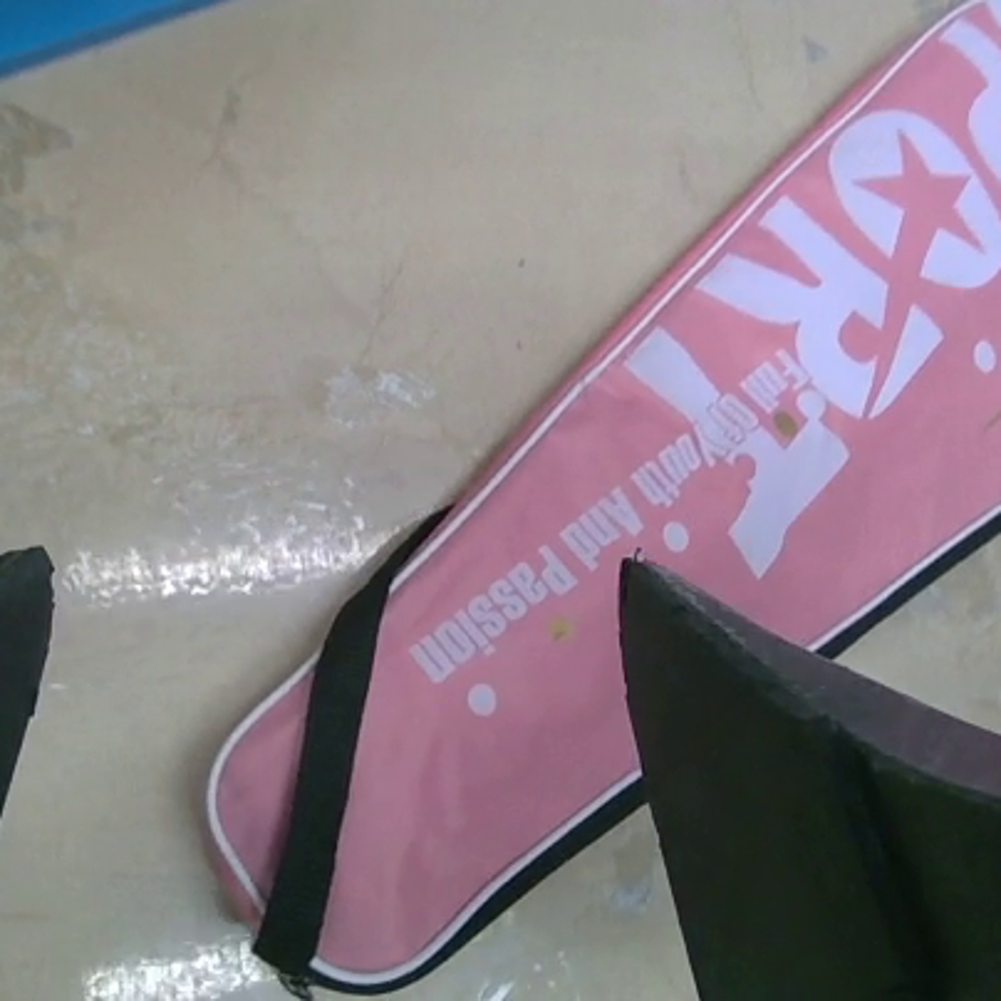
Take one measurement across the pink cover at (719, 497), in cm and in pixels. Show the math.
Real size ≈ 15.6 cm
Opposite edges: (600, 345), (829, 638)
Size in the image = √((829 - 600)² + (638 - 345)²) = 372 px
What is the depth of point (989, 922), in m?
0.058
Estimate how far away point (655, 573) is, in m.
0.134
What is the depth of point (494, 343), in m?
0.406
